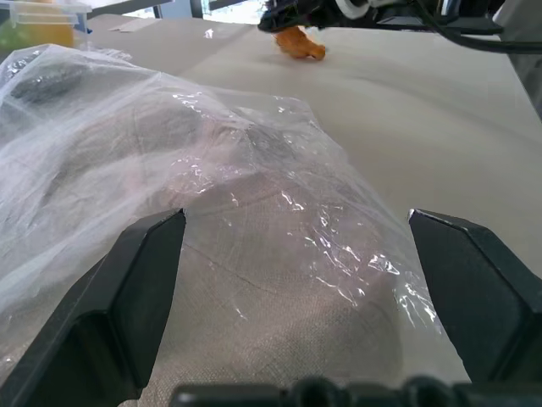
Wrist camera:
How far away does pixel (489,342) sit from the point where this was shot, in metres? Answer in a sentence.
Seen from the camera, pixel (489,342) lies at a depth of 0.067m.

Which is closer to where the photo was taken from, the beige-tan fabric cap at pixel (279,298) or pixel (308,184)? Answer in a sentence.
Between the beige-tan fabric cap at pixel (279,298) and pixel (308,184), the one more in the foreground is the beige-tan fabric cap at pixel (279,298).

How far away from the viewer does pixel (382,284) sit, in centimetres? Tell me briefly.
Pixel (382,284) lies at roughly 13.2cm from the camera.

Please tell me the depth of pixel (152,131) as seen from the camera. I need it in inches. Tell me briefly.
Pixel (152,131) is at a depth of 7.0in.

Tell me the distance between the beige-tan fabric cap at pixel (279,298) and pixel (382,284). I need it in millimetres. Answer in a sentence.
As the crow flies, the beige-tan fabric cap at pixel (279,298) to pixel (382,284) is 41mm.

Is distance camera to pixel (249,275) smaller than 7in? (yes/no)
Yes.

